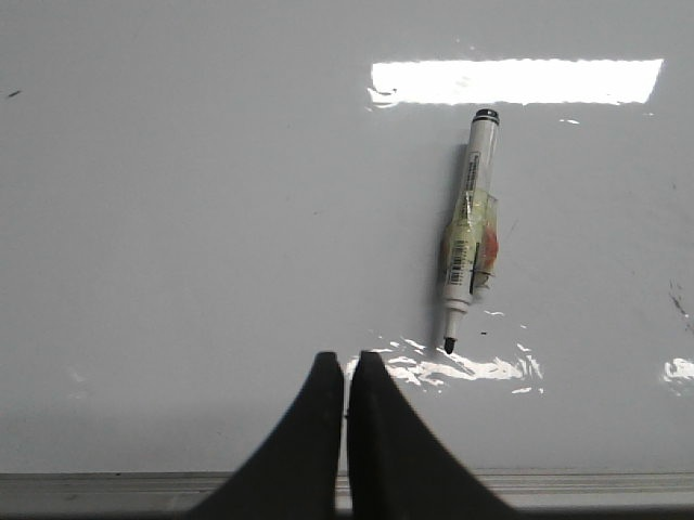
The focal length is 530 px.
the marker lateral offset from the fingertips - Right 6.4 centimeters
forward fingertip travel left to the marker - 16.0 centimeters
